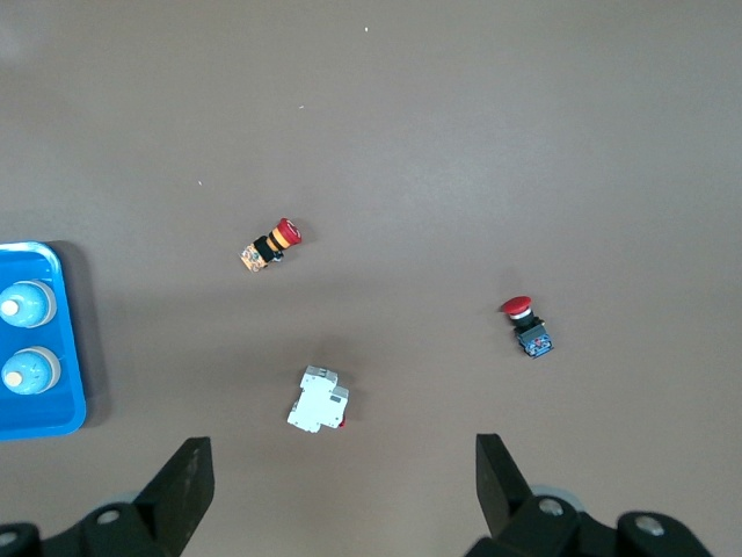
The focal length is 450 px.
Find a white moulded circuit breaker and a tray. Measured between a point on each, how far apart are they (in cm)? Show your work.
White moulded circuit breaker: at (320, 405), depth ≈ 59.1 cm
Tray: at (52, 412), depth ≈ 62.4 cm
Difference across the image ≈ 38.1 cm
Depth difference = 62.4 − 59.1 = 3.3 cm
Distance = √(difference across the image² + depth difference²) = √(38.1² + 3.3²) = 38.2 cm
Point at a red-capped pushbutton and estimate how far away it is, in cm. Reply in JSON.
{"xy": [516, 306], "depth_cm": 58.0}
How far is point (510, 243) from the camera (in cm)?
59.8
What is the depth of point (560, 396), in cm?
62.3
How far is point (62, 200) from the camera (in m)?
0.596
